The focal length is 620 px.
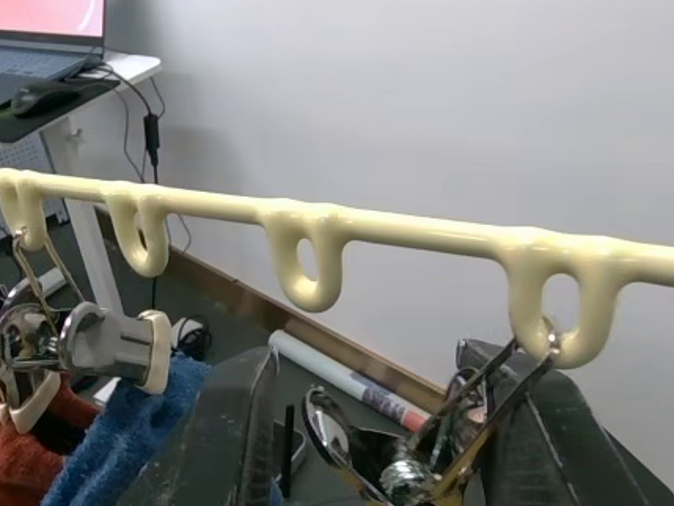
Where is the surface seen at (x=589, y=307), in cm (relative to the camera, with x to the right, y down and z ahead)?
(3.4, 0.7, 8.2)

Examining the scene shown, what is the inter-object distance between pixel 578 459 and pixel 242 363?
0.046 metres

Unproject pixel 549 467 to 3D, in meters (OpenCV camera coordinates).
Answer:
(0.024, 0.024, 0.069)

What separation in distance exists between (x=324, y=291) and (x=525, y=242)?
3.0 cm

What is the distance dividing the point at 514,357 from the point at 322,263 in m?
0.030

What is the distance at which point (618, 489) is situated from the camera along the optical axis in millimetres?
64

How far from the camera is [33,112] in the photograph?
930 millimetres

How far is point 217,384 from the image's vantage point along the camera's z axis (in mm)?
82

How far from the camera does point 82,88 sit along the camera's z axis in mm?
1009

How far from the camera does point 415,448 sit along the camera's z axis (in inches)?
3.62

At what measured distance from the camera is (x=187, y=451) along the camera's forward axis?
0.069 meters

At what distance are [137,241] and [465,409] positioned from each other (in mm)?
63

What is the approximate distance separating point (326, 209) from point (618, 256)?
0.039m

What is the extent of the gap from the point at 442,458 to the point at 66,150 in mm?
1078

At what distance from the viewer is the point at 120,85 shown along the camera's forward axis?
1034 millimetres

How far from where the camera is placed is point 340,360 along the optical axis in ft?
4.155

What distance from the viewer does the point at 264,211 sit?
9.3cm

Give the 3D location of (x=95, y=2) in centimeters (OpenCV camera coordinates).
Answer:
(-42.6, -44.0, 109.1)
